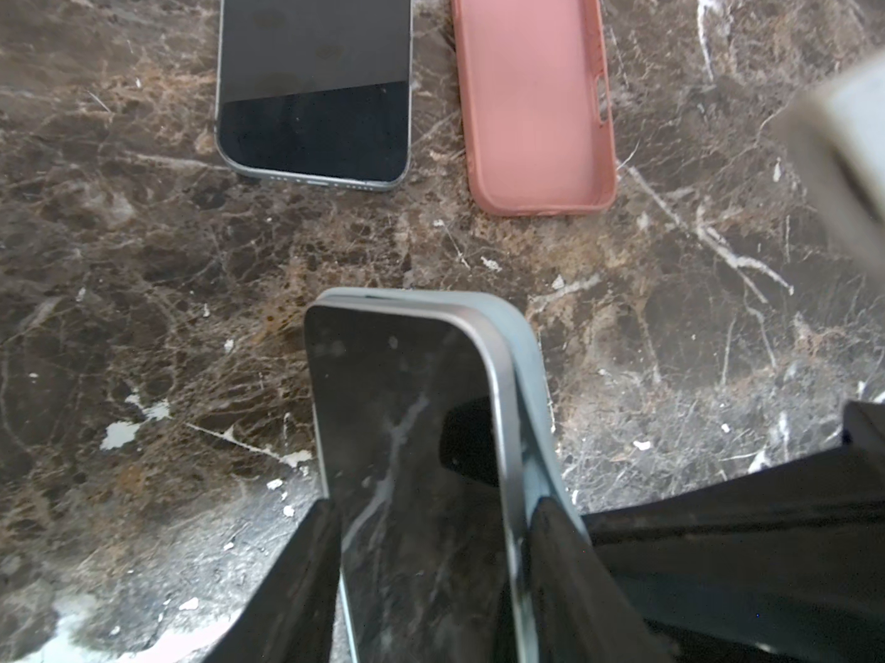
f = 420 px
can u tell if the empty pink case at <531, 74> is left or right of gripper For the empty pink case at <531, 74>, it's right.
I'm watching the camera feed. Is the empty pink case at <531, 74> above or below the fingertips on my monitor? The empty pink case at <531, 74> appears above the fingertips in the photo.
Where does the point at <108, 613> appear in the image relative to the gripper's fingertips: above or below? In the image, the point at <108, 613> is below the gripper's fingertips.
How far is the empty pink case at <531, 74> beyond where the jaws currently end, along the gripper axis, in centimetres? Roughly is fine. Still 16cm.
